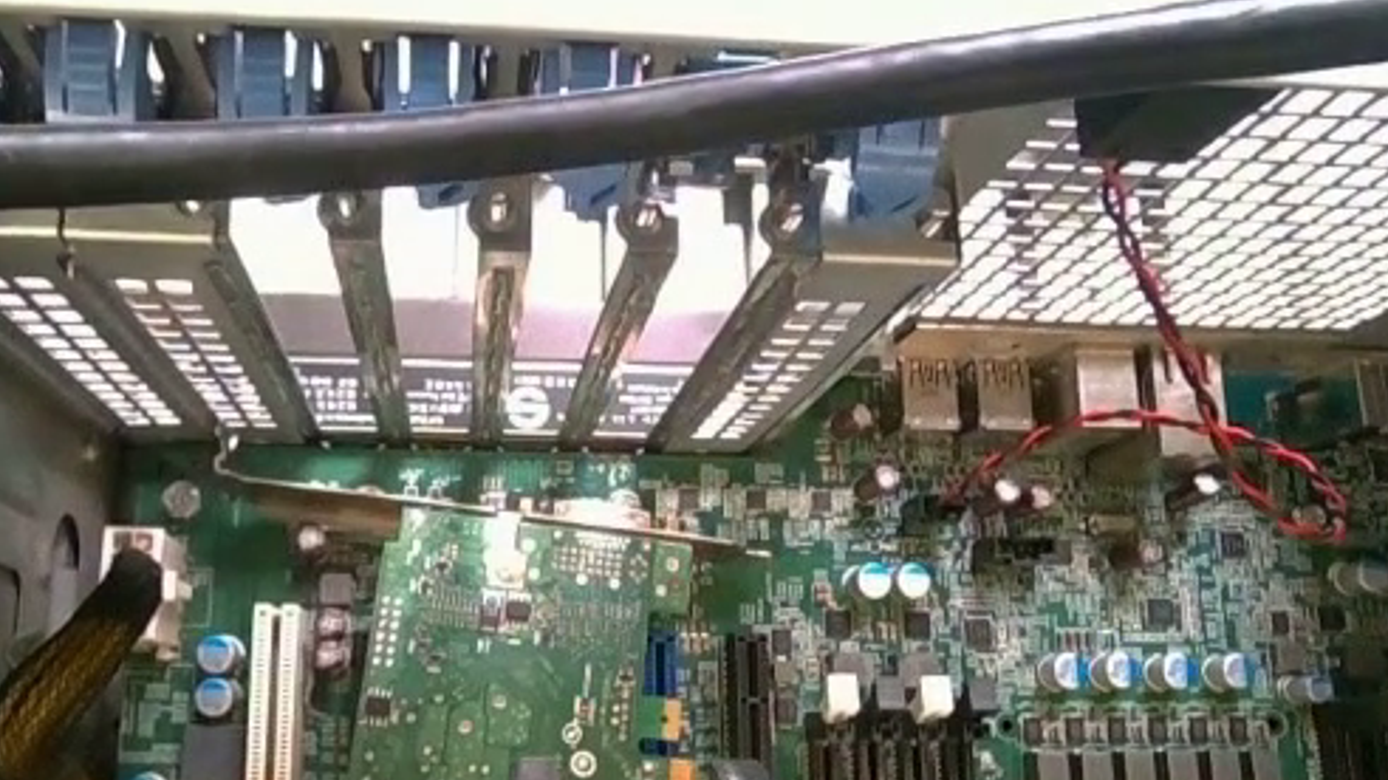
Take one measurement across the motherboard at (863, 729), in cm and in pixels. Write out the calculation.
True size ~ 27.6 cm
Endpoints: (124, 706), (1325, 744)
Size in pixels = sqrt((1325 - 124)**2 + (744 - 706)**2) = 1202 px
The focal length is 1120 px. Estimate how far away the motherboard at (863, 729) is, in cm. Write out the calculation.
Distance from the camera = focal length * true size / size in pixels = 1120 * 27.6 / 1202 = 25.7 cm
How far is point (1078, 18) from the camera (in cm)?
11.7
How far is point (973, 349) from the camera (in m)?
0.25
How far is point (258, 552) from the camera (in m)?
0.25
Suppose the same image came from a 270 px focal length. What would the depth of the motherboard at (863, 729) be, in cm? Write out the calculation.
Distance from the camera = focal length * true size / size in pixels = 270 * 27.6 / 1202 = 6.2 cm
